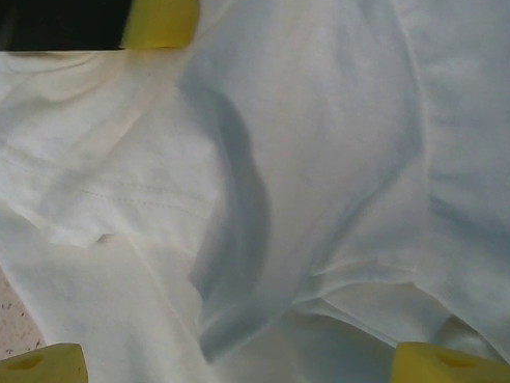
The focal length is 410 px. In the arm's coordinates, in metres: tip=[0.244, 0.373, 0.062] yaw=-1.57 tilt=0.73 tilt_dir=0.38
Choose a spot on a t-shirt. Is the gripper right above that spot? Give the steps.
T-shirt: pixel (313, 115)
Where the gripper would land: (280, 342)
Error right in the image ≈ 0.015 m
Error up in the image ≈ 0.077 m
Image right, in the arm's axes = (cos(yaw), sin(yaw)) = (cos(-1.57), sin(-1.57)) = (0.001, -1.000)
Image up, in the arm's axes = (-sin(yaw), cos(yaw)) = (1.000, 0.001)
Move = error right × image right + error up × image up = 0.015 × (0.001, -1.000) + 0.077 × (1.000, 0.001) = (0.077, -0.015) m
New position = tip + move = (0.244, 0.373) + (0.077, -0.015) = (0.321, 0.358) m
Distance to move = √(0.077² + (-0.015)²) = 0.078 m
Lined up (within 0.02 m)? 0.078 ≥ 0.02, so no
